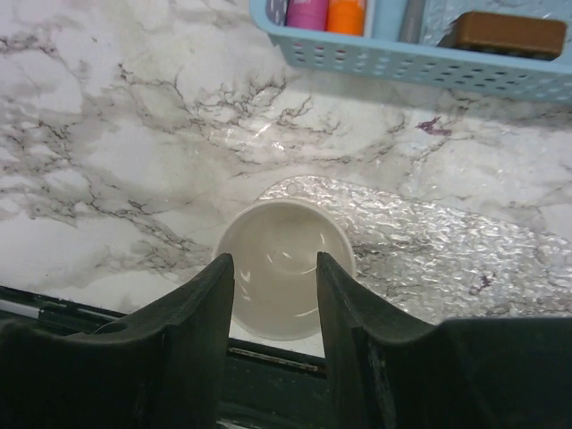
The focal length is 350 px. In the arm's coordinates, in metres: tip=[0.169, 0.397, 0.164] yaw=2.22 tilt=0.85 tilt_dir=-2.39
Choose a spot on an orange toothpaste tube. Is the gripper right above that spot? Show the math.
Orange toothpaste tube: pixel (346, 13)
Going straight down, the gripper lands at: (304, 235)
Error right in the image: about 0.036 m
Error up in the image: about 0.165 m
Image right, in the arm's axes = (cos(yaw), sin(yaw)) = (cos(2.22), sin(2.22)) = (-0.605, 0.797)
Image up, in the arm's axes = (-sin(yaw), cos(yaw)) = (-0.797, -0.605)
Move = error right * image right + error up * image up = 0.036 * (-0.605, 0.797) + 0.165 * (-0.797, -0.605) = (-0.153, -0.071) m
New position = tip + move = (0.169, 0.397) + (-0.153, -0.071) = (0.016, 0.326) m
Length of the move = sqrt((-0.153)^2 + (-0.071)^2) = 0.169 m
Lined up (within 0.02 m)? 0.169 >= 0.02, so no
